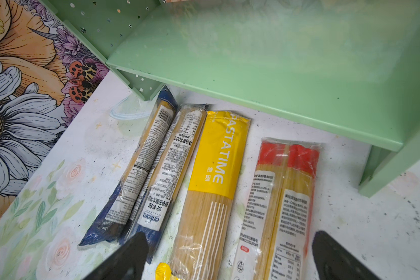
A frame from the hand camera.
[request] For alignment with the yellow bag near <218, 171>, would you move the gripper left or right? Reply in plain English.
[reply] Left, no doubt.
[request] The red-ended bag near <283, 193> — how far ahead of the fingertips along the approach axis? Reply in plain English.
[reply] Looks like 10.4 cm.
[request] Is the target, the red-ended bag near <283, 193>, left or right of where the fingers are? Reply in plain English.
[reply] Pretty sure it's right.
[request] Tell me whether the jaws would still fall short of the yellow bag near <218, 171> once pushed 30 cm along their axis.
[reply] No.
